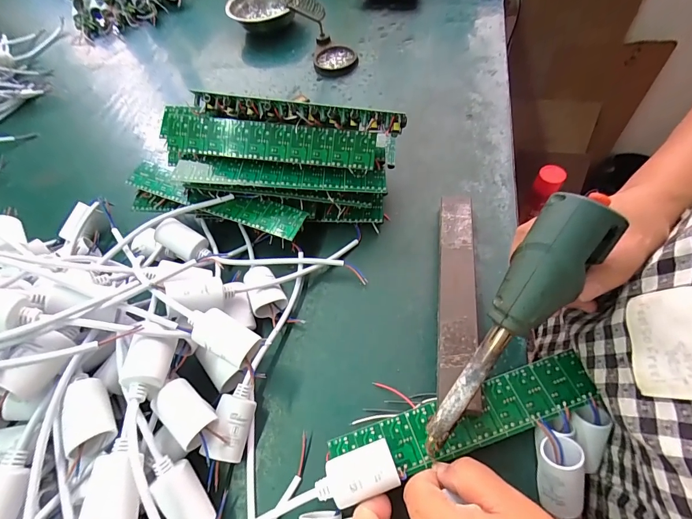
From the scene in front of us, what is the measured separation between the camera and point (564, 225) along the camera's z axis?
0.657 ft

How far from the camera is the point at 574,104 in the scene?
89.9 cm

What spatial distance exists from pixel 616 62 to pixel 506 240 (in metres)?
0.788

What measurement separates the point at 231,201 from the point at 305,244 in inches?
3.49

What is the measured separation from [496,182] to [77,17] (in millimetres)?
822

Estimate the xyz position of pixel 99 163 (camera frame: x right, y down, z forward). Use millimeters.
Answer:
(-343, -133, 497)

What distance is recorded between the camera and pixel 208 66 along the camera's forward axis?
599mm

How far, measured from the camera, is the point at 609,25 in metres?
0.760

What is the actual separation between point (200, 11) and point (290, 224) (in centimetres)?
62.0

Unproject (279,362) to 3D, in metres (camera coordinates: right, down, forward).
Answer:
(-0.059, 0.092, 0.318)

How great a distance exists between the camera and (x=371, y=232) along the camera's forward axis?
0.379 meters

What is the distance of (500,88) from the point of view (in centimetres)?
46.3

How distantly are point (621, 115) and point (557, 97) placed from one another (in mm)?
185

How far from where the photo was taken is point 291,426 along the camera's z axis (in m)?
0.285

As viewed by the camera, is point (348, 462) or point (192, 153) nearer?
point (348, 462)

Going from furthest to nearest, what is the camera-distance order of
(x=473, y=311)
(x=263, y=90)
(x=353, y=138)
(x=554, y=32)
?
(x=554, y=32) → (x=263, y=90) → (x=353, y=138) → (x=473, y=311)

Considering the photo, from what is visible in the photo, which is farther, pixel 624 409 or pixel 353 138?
pixel 353 138

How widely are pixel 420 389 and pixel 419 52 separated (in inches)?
18.34

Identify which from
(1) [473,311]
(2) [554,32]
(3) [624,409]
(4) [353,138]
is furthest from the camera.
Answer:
(2) [554,32]

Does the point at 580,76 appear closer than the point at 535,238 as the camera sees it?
No

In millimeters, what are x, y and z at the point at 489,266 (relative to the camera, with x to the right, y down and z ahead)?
(136, 7, 337)

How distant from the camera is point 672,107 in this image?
902 mm

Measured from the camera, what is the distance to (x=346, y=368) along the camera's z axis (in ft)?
1.013
